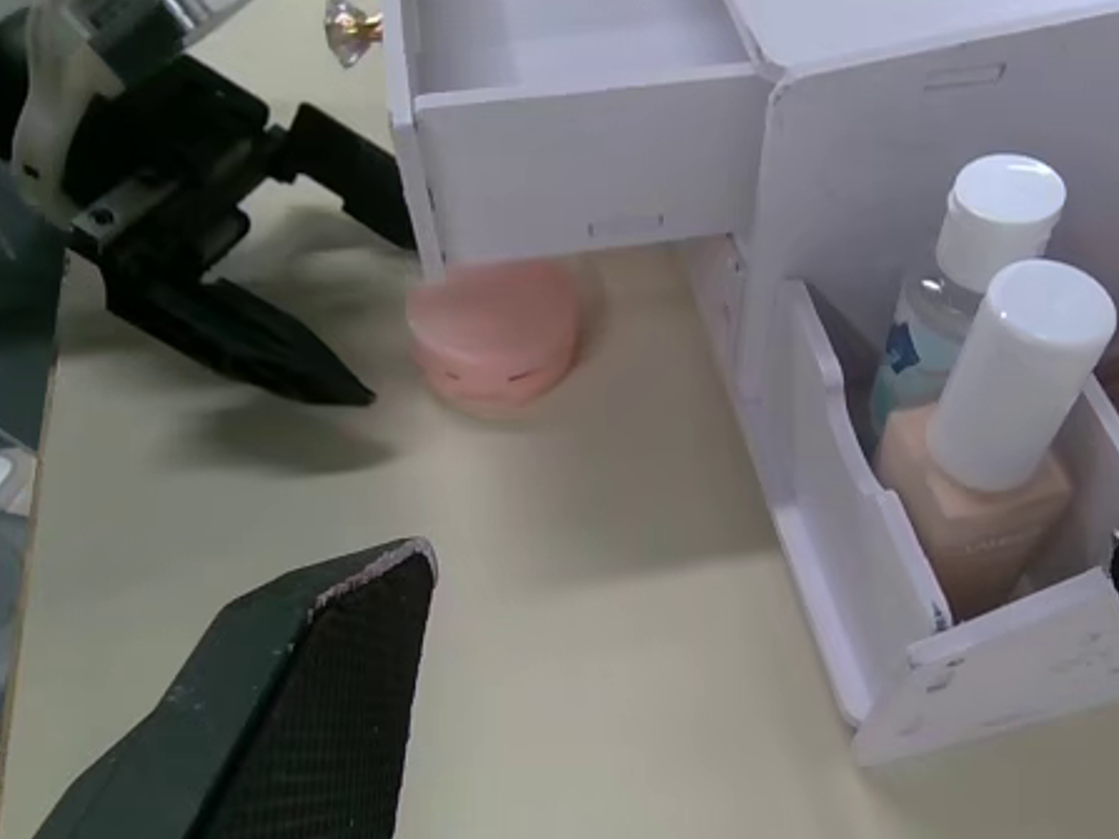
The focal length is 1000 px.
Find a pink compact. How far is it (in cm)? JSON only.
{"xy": [494, 329], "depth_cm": 30.9}
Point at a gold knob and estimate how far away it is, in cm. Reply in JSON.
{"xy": [354, 33], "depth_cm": 26.7}
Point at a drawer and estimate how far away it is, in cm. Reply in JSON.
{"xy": [577, 91], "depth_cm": 21.7}
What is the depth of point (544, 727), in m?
0.259
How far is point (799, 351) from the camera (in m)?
0.257
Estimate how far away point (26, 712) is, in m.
0.258
